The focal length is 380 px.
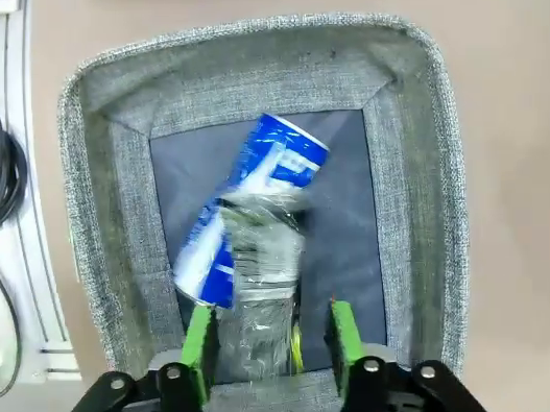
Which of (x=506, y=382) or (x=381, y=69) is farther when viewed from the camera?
(x=506, y=382)

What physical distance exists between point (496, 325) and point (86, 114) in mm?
383

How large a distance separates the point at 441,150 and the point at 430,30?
0.435 feet

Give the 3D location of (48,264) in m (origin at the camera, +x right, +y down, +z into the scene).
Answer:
(-0.280, 0.071, 0.401)

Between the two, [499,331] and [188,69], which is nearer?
[188,69]

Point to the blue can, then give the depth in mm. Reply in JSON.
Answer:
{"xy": [281, 155], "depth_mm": 224}

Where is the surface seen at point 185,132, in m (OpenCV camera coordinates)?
(-0.065, -0.053, 0.262)

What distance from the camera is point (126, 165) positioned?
10.11 inches

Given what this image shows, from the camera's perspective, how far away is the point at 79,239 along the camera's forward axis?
188 millimetres

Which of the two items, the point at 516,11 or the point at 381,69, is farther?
the point at 516,11

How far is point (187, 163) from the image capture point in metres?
0.264

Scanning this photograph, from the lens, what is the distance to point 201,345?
11.6cm

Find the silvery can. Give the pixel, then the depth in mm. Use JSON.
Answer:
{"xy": [260, 263], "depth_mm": 223}

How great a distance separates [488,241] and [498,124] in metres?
0.104

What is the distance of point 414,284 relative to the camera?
27.1 centimetres

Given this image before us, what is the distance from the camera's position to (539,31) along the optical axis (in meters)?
0.280

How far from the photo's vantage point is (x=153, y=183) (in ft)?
0.865

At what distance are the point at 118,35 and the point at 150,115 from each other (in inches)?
3.11

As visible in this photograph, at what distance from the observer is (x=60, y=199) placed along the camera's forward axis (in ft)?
0.878
